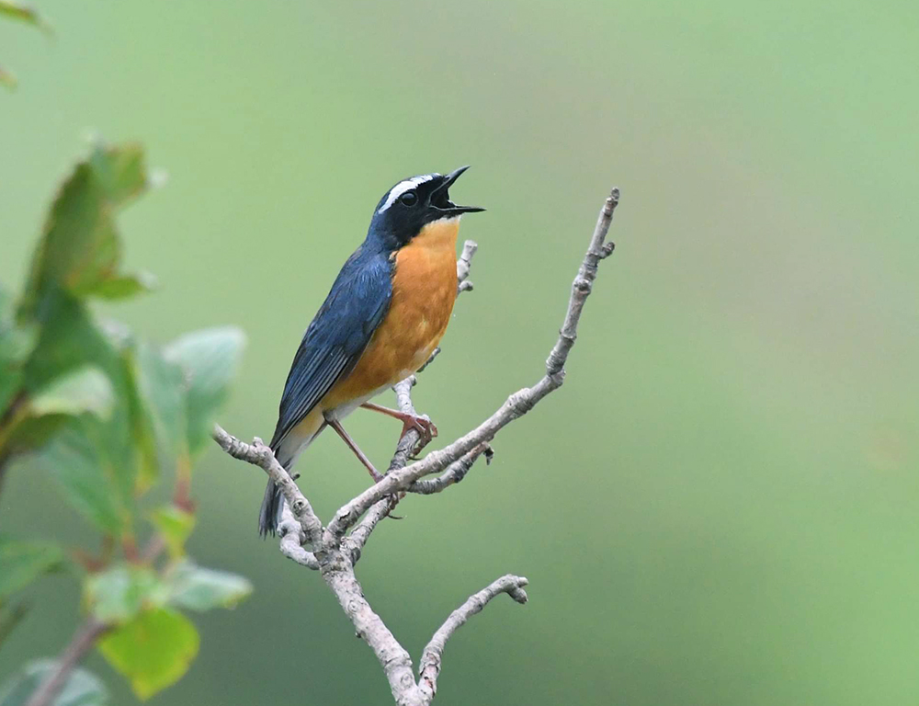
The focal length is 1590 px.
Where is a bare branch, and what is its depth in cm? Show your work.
Position in the image: (510, 404)
Edge pixels: (339, 539), (618, 191)
Apparent span = √((618 − 339)² + (539 − 191)²) = 446 px
Physical span ≈ 14.0 cm
Distance from the camera = focal length × physical span ÷ apparent span = 1590 × 14.0 ÷ 446 = 49.9 cm
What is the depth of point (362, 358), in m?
0.747
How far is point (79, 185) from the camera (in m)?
0.336
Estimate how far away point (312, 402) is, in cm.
73.9
